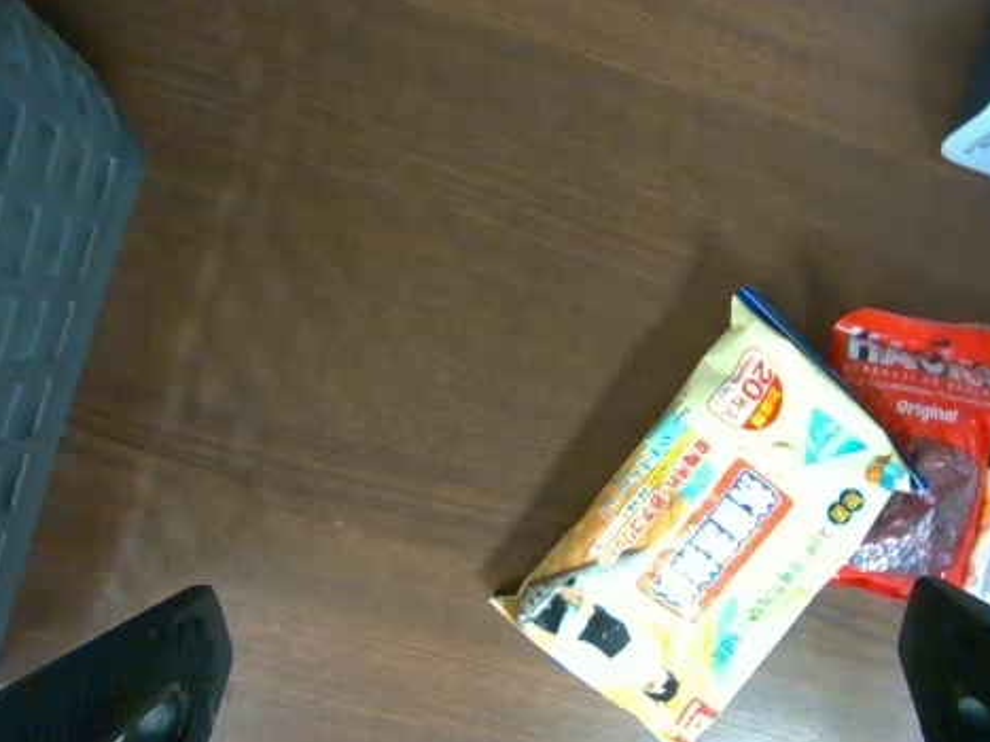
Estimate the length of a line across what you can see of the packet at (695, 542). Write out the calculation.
True span ≈ 19.8 cm
Endpoints: (580, 676), (837, 380)
Span in the image = √((837 - 580)² + (676 - 380)²) = 392 px
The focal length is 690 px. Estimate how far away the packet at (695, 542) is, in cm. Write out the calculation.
Distance = focal length × true span / span in the image = 690 × 19.8 / 392 = 34.9 cm
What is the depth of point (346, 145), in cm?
36.2
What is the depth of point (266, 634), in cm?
36.6
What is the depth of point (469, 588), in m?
0.375
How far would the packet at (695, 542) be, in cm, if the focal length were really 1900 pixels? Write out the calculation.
Distance = focal length × true span / span in the image = 1900 × 19.8 / 392 = 96.0 cm
